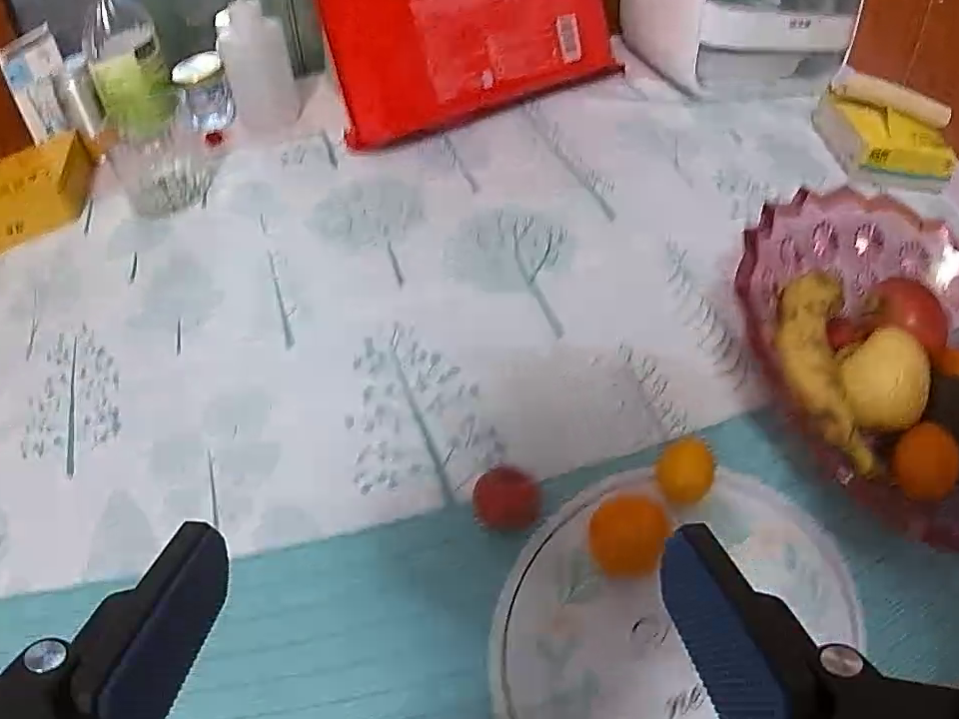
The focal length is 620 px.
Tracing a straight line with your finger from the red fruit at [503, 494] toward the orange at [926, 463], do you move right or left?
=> Right.
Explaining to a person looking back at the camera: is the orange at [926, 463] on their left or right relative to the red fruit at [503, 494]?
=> Left.
